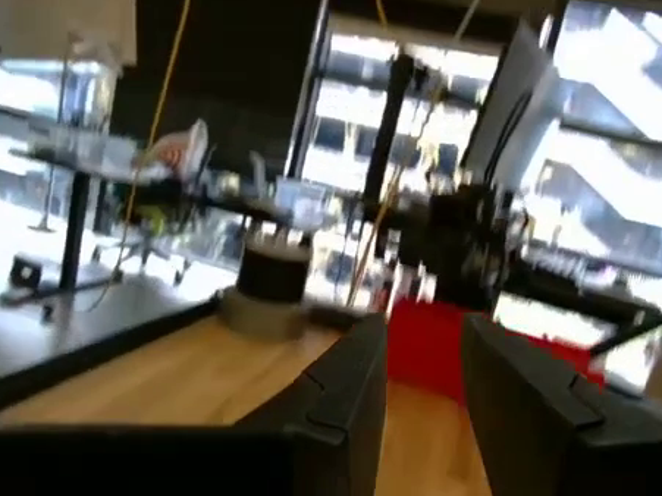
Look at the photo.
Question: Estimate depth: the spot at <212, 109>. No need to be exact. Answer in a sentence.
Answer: The spot at <212, 109> sits about 3.0 metres away.

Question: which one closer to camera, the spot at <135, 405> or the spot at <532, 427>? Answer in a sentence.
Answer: The spot at <532, 427> is the nearer one.

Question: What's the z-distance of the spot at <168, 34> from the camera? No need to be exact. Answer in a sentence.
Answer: Its depth is about 2.9 metres.

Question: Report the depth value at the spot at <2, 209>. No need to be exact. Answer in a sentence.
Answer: The depth is 3.4 metres.

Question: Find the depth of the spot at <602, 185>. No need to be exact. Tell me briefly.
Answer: Maybe 2.5 metres.

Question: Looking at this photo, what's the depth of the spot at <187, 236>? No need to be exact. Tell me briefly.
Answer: Somewhere near 3.3 metres.

